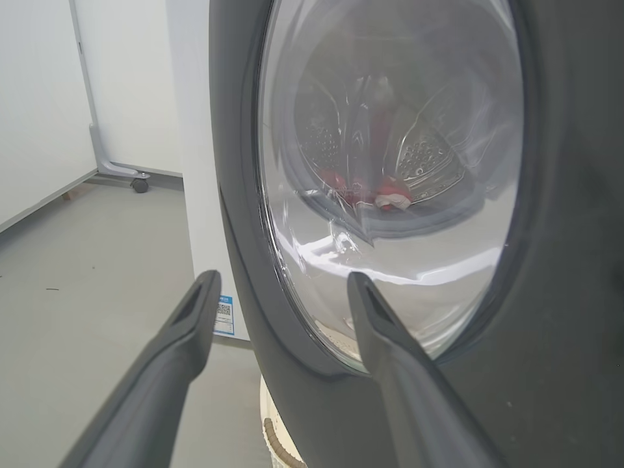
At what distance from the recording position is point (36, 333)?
57.2 centimetres

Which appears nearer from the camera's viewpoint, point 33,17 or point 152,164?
point 33,17

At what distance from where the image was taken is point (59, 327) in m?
0.591

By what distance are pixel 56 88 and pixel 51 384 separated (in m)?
0.787

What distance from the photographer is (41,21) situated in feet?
2.360

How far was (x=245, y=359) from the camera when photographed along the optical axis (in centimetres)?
58.7

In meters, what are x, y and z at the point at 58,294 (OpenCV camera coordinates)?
(-0.562, 0.137, 0.660)

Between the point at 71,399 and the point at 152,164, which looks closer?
the point at 71,399

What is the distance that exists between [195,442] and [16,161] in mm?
838

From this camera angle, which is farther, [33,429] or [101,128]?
[101,128]

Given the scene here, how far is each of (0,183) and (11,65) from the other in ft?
0.967

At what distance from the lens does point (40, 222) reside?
0.869 metres

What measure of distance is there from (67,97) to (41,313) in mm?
635

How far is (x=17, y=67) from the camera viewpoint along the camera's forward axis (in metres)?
0.692

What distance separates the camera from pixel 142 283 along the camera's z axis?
2.365 ft

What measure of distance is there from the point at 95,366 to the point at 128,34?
837 mm

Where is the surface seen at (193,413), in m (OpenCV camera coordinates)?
(-0.188, 0.287, 0.495)

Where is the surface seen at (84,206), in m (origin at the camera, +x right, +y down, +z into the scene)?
(-0.734, -0.088, 0.967)

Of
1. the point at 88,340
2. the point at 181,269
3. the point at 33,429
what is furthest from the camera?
the point at 181,269

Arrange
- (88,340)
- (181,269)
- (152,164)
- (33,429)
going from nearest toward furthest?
1. (33,429)
2. (88,340)
3. (181,269)
4. (152,164)

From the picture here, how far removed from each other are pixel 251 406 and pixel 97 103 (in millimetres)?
993

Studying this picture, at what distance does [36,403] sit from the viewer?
18.34 inches

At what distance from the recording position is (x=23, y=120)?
2.448ft
